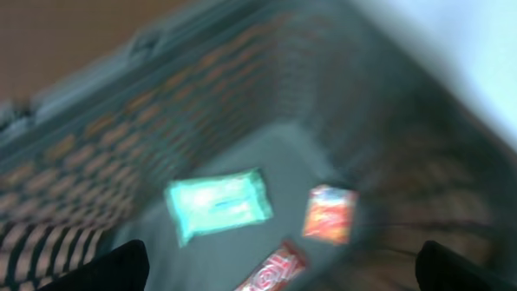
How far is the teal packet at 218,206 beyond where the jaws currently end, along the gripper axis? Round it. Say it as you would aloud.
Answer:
twenty-seven centimetres
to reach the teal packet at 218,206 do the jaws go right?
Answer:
no
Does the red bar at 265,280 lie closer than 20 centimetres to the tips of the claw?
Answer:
no
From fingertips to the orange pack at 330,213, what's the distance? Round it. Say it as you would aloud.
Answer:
thirty-three centimetres
